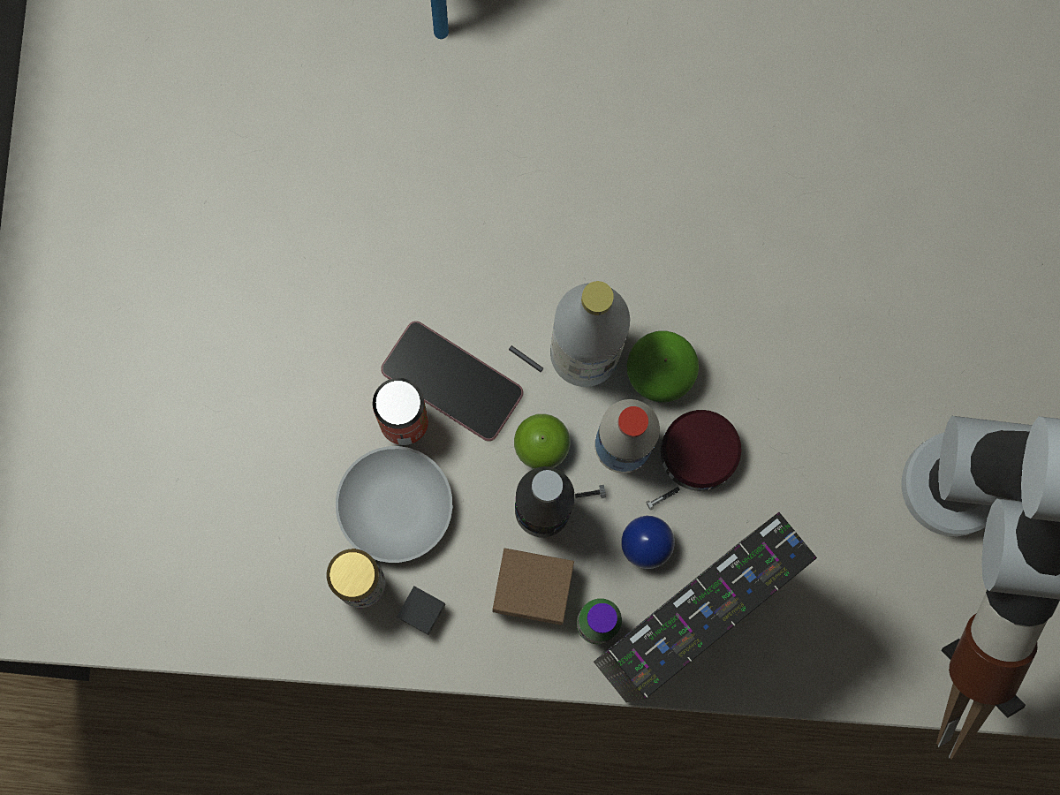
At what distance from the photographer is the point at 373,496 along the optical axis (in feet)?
7.336

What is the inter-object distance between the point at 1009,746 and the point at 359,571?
4.133 ft

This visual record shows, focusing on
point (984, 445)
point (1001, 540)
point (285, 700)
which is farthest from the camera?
point (285, 700)

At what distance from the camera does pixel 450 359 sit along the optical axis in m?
2.257

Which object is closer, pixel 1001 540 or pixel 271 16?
pixel 1001 540

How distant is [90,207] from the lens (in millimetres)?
2286

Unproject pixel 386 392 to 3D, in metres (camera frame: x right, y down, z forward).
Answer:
(-0.147, -0.005, 2.123)

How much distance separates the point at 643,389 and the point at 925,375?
12.50 inches

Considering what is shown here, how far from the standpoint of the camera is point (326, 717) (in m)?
2.952

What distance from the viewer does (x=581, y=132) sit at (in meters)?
2.307

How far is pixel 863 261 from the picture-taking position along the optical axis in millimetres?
2289

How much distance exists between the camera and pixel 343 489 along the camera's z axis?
2.214 meters

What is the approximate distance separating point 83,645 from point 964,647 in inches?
36.25

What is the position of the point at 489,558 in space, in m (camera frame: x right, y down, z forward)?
(-0.043, 0.174, 2.232)

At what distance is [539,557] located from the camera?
7.135ft

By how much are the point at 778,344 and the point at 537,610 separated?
0.401m

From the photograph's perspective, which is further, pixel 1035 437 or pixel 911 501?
pixel 911 501
